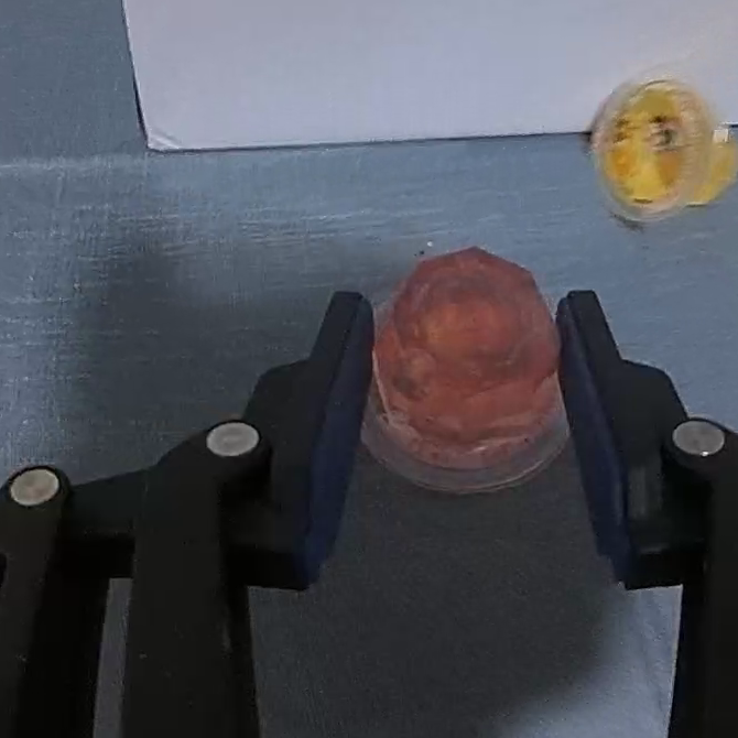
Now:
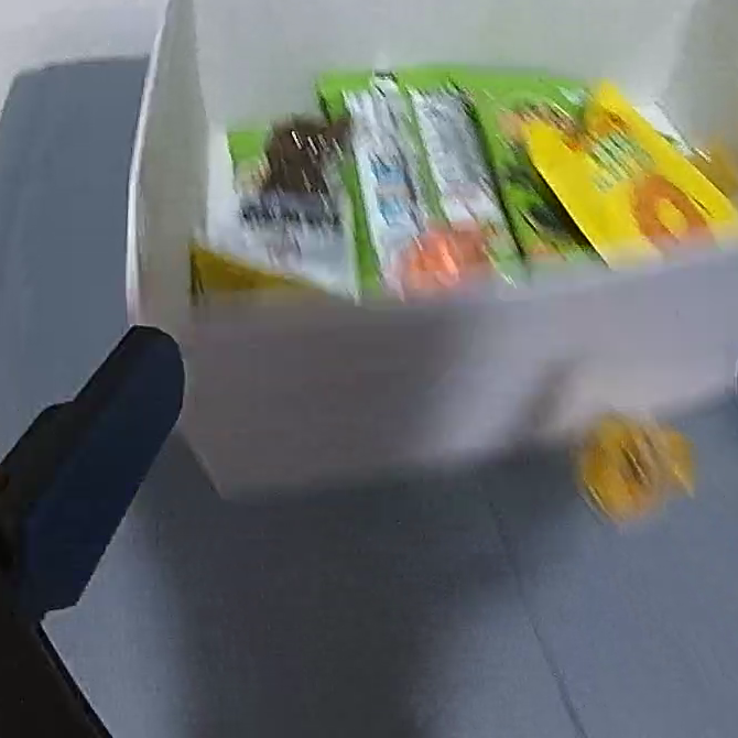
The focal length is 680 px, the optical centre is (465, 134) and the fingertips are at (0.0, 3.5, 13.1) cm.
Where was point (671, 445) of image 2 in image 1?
[718, 138]
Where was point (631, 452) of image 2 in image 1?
[667, 120]
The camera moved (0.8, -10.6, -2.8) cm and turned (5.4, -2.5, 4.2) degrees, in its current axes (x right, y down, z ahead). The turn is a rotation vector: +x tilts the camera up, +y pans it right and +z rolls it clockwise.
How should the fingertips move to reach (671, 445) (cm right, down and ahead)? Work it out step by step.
In image 1: (718, 138)
Lens distortion: too large to triangulate
Depth by eye ≈ 22.5 cm
Right of the camera ≈ 7.6 cm
Down from the camera ≈ 11.5 cm
Offset = (right, down, depth) - fingertips = (7.6, 11.5, 22.5) - (0.0, 3.5, 13.1) = (7.6, 8.0, 9.4) cm
Between the fingers? no
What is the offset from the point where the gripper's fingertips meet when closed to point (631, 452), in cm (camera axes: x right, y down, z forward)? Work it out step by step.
In image 1: (667, 120)
Lens distortion: too large to triangulate
Depth by eye ≈ 22.2 cm
Right of the camera ≈ 6.0 cm
Down from the camera ≈ 11.5 cm
Offset = (right, down, depth) - fingertips = (6.0, 11.5, 22.2) - (0.0, 3.5, 13.1) = (6.0, 8.0, 9.1) cm
Between the fingers? no
